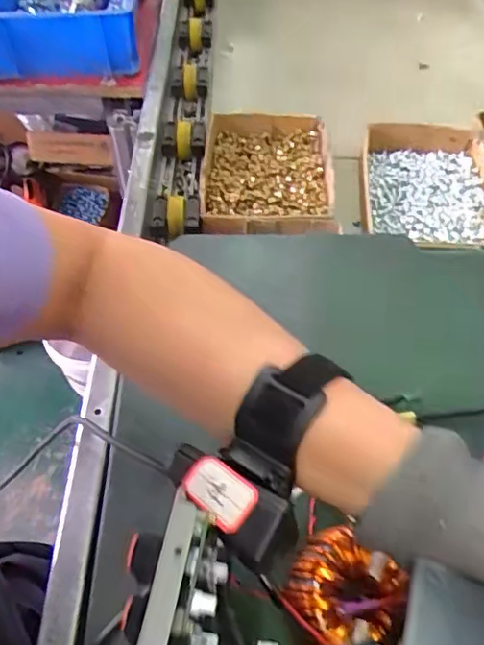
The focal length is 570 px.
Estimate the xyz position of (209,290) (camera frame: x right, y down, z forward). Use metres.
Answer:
(-0.017, -0.017, 0.298)

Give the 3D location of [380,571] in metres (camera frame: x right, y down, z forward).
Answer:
(0.077, 0.138, 0.311)

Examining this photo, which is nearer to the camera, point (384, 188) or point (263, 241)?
point (263, 241)

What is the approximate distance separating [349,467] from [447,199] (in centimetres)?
50.9

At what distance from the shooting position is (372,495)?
0.253 m

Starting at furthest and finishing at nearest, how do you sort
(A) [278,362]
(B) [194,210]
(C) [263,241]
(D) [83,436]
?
(B) [194,210] > (C) [263,241] > (D) [83,436] > (A) [278,362]

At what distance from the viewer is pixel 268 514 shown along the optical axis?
0.841 feet

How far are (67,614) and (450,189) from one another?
59.9 cm

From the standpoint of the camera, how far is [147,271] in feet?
0.984

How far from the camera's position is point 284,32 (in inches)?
46.10

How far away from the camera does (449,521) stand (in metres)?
0.234

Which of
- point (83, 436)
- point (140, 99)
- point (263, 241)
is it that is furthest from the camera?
point (140, 99)

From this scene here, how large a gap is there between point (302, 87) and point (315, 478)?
104.8 centimetres

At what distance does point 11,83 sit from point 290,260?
0.469 metres

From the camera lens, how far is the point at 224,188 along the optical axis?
26.10 inches

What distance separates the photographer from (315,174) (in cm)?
69.3

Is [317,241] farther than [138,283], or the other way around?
[317,241]

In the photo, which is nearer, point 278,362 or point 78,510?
point 278,362

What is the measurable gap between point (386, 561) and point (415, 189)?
492 millimetres

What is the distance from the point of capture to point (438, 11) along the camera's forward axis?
1.009 meters

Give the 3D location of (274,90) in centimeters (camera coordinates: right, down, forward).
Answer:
(6.7, -48.3, 118.7)

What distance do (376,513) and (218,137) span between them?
58.5 cm

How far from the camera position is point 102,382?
1.426 ft
